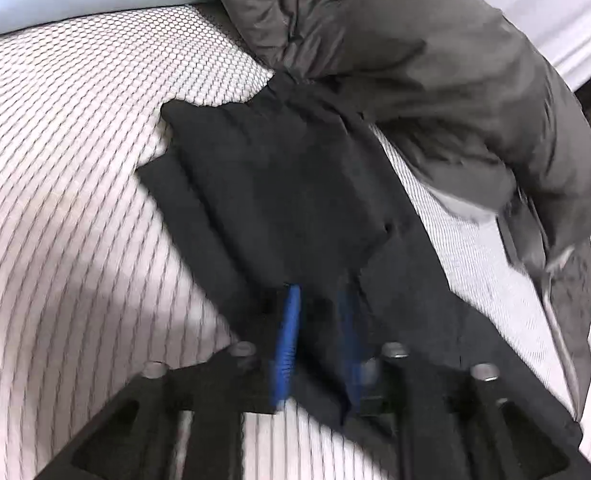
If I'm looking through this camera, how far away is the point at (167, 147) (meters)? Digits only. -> 0.19
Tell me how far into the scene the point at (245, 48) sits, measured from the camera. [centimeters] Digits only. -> 32
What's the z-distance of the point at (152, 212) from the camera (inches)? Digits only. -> 7
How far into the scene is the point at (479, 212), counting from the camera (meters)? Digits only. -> 0.43
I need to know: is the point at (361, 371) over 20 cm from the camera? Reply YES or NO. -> NO
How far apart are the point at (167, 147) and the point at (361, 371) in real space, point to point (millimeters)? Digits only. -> 192
